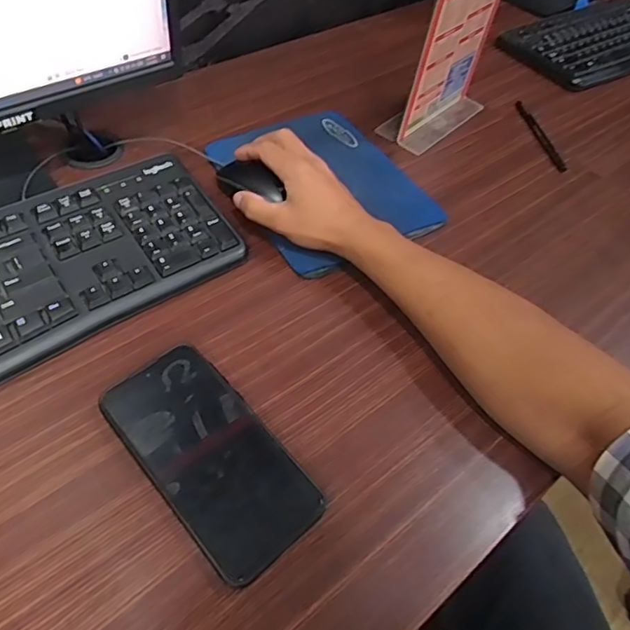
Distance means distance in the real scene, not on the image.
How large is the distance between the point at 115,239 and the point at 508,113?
20.28 inches

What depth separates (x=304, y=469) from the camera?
38.4 centimetres

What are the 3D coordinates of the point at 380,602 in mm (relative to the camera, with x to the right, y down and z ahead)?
(40, 174, 347)

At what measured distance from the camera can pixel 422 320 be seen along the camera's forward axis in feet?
1.439

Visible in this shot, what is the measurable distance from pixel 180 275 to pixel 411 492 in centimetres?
24.9

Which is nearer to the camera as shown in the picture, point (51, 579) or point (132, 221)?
point (51, 579)

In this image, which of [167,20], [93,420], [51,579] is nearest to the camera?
[51,579]

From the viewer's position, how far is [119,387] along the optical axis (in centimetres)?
39.4

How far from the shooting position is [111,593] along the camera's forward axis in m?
0.332

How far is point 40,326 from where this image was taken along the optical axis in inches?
16.35

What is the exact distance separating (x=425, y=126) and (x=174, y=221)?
13.51 inches

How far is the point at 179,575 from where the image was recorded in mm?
341

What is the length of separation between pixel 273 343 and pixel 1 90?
30.6cm

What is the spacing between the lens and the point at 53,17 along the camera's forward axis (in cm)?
43.2

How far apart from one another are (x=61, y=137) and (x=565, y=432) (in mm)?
559

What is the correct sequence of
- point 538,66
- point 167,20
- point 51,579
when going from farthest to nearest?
point 538,66 > point 167,20 > point 51,579

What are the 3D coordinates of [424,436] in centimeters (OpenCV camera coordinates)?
(8.0, 8.9, 41.6)

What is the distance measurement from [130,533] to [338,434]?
152mm

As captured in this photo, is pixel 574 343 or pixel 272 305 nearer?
pixel 574 343

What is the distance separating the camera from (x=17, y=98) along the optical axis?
0.450 m

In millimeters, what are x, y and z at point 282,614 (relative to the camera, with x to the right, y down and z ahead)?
(-20, 175, 334)

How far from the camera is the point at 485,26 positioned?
62.1cm

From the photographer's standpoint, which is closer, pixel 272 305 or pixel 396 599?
pixel 396 599
